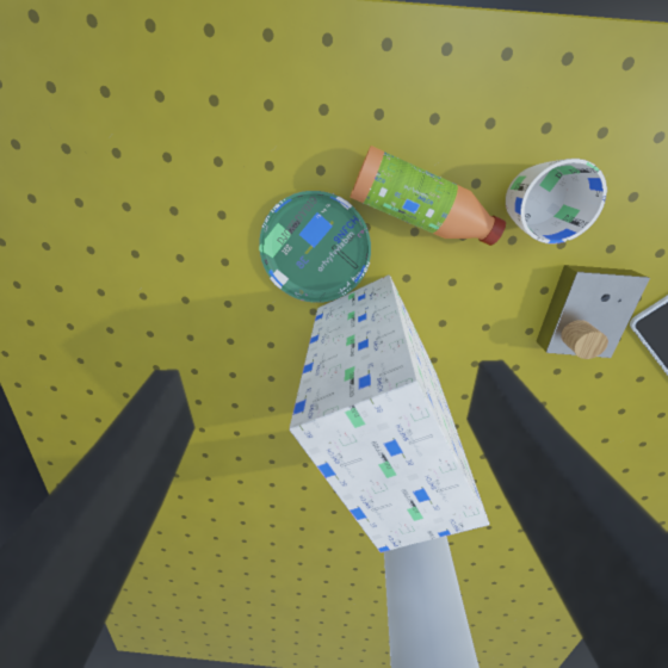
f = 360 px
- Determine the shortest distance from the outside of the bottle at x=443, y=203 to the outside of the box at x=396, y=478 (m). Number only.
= 0.070
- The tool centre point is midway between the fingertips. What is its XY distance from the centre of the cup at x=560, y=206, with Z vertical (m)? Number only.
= 0.210
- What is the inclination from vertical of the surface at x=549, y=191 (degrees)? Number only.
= 90
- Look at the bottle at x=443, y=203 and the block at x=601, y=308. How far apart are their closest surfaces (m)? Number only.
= 0.108
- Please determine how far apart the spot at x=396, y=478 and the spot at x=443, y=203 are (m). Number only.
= 0.269
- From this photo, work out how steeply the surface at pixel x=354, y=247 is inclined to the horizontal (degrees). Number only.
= 2
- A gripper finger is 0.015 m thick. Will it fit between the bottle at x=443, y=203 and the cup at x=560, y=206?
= No.
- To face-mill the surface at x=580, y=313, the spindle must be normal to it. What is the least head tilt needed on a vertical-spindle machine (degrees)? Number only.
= 0
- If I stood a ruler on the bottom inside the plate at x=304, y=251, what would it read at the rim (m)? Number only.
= 0.010
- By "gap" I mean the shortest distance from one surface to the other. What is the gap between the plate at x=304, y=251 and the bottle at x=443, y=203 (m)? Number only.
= 0.010
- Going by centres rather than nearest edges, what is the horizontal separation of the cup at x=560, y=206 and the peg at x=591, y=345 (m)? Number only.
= 0.176
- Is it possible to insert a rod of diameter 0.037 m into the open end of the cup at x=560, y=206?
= Yes.
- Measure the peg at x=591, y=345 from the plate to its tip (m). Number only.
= 0.032
